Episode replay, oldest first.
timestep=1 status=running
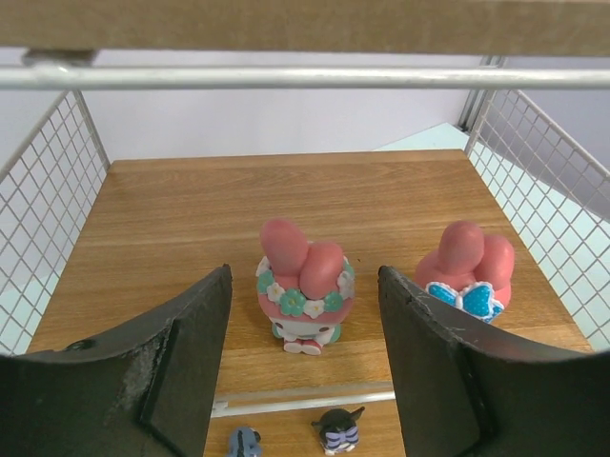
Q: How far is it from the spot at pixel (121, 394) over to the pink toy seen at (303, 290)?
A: ~94 millimeters
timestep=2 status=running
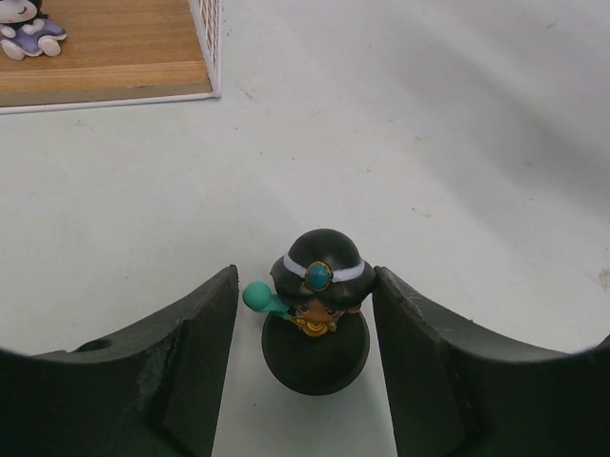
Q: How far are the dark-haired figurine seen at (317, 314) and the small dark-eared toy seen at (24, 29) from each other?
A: ~239 millimeters
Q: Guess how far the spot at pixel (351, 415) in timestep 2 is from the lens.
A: ~150 millimeters
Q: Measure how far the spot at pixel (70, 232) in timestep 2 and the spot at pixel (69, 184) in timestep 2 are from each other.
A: ~31 millimeters
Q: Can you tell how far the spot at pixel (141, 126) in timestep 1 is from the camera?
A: ~450 millimeters
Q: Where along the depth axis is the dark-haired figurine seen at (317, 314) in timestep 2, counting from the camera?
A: ~123 millimeters
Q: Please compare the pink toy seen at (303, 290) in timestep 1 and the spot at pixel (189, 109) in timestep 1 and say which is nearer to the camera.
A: the pink toy seen at (303, 290) in timestep 1
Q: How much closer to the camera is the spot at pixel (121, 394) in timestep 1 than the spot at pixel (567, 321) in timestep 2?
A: 108 millimeters
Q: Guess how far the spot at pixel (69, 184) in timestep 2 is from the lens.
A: ~199 millimeters
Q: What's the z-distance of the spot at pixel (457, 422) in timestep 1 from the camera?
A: ~72 millimeters
